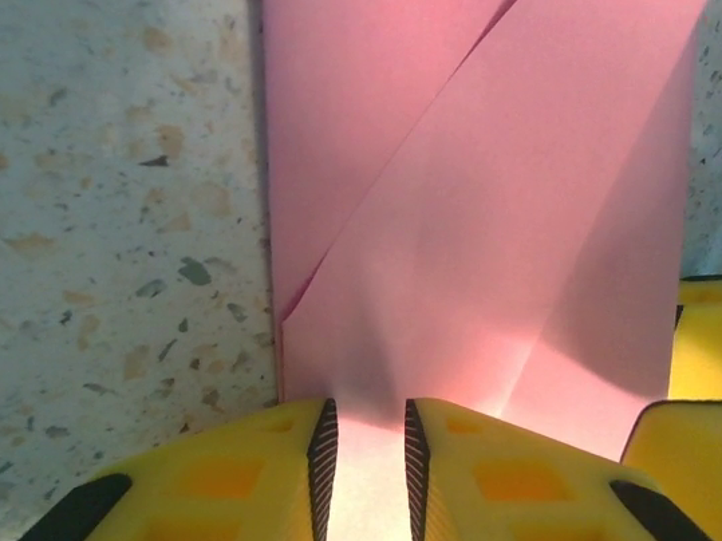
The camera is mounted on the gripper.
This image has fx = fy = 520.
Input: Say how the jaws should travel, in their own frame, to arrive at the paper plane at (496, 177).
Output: 2.1 cm right, 4.0 cm up and 1.6 cm forward
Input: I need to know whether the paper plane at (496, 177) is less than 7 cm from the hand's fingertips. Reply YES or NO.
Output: YES
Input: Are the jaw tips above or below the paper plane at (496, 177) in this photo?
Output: below
